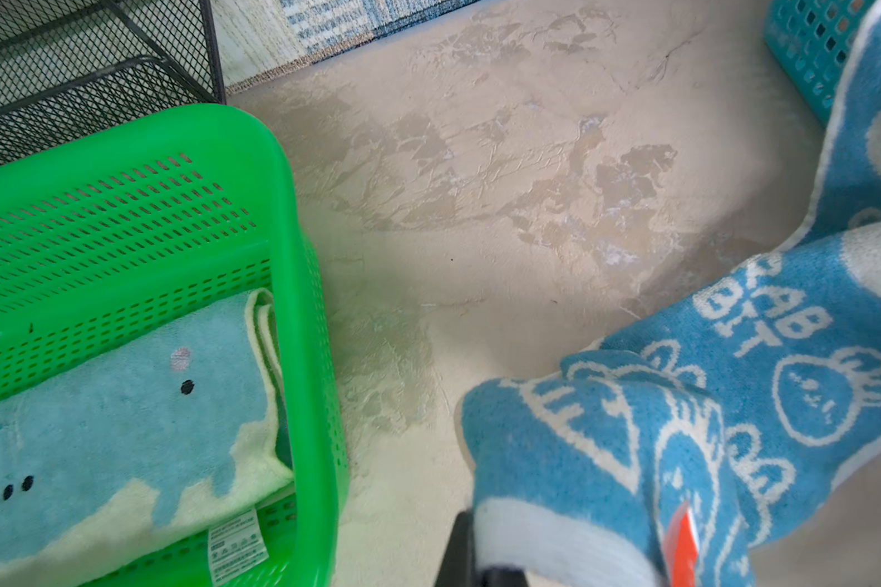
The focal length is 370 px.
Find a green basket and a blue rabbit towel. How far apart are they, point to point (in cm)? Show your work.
Green basket: pixel (141, 222), depth: about 24.8 cm
Blue rabbit towel: pixel (122, 455), depth: about 23.2 cm
Difference across the image: about 13.8 cm
Depth difference = 24.8 - 23.2 = 1.6 cm
Straight-line distance = sqrt(difference across the image^2 + depth difference^2) = sqrt(13.8^2 + 1.6^2) = 13.9 cm
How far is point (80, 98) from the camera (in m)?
0.197
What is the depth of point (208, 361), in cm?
24.1
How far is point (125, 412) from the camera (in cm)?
23.9
